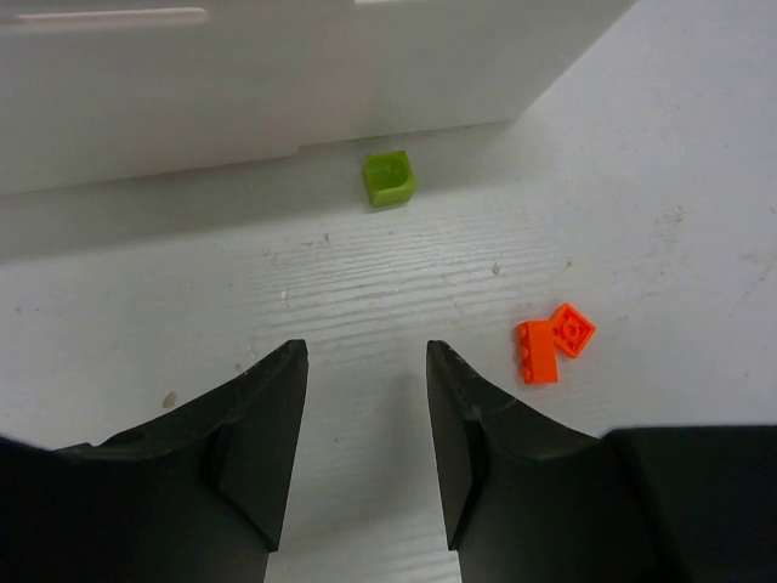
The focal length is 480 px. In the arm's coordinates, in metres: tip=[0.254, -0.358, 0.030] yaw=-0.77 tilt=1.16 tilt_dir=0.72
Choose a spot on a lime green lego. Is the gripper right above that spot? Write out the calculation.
Lime green lego: at (390, 179)
Going straight down, the gripper lands at: (363, 360)
Offset right in the image ≈ 0.008 m
Offset up in the image ≈ 0.068 m
Image right, in the arm's axes = (cos(yaw), sin(yaw)) = (cos(-0.77), sin(-0.77)) = (0.718, -0.696)
Image up, in the arm's axes = (-sin(yaw), cos(yaw)) = (0.696, 0.718)
Move = offset right × image right + offset up × image up = 0.008 × (0.718, -0.696) + 0.068 × (0.696, 0.718) = (0.053, 0.043) m
New position = tip + move = (0.254, -0.358) + (0.053, 0.043) = (0.307, -0.315) m
Length of the move = √(0.053² + 0.043²) = 0.068 m
Lined up (within 0.02 m)? 0.068 ≥ 0.02, so no
